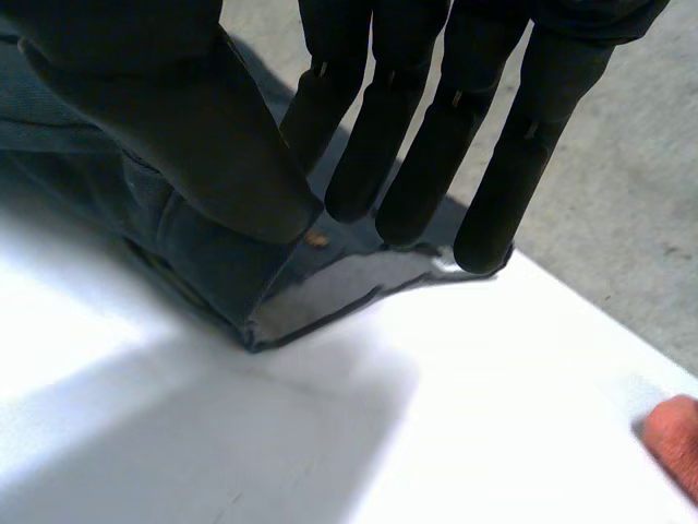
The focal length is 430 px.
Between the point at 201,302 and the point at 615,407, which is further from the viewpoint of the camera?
the point at 615,407

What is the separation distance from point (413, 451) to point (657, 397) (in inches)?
12.53

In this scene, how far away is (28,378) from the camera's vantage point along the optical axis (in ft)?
0.382

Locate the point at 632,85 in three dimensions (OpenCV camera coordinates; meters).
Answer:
(0.338, -0.204, 0.502)

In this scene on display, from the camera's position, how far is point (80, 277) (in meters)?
0.152

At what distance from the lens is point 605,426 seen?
268 millimetres

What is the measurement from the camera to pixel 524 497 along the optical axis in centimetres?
17.7

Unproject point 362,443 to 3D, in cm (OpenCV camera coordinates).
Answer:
(0.6, 6.8, 15.7)

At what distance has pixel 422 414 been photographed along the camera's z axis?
0.616 ft

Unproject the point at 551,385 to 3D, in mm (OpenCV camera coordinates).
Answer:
(134, 83, 277)

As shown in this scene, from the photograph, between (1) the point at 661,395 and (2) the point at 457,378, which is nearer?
(2) the point at 457,378

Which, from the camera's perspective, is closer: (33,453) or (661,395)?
(33,453)

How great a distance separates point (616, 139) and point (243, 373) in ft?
1.798

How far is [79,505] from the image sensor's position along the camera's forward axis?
3.91 inches

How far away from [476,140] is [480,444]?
19.18 inches

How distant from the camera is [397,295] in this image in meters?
0.273

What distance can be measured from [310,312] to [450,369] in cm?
8.5

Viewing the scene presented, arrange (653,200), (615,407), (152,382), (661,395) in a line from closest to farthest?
1. (152,382)
2. (615,407)
3. (661,395)
4. (653,200)

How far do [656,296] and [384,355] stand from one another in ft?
1.591

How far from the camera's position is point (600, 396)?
0.995 feet

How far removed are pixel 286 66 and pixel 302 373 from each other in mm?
656

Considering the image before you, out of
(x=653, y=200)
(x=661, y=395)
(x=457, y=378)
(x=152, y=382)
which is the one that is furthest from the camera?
(x=653, y=200)

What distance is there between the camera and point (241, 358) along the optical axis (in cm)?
16.2
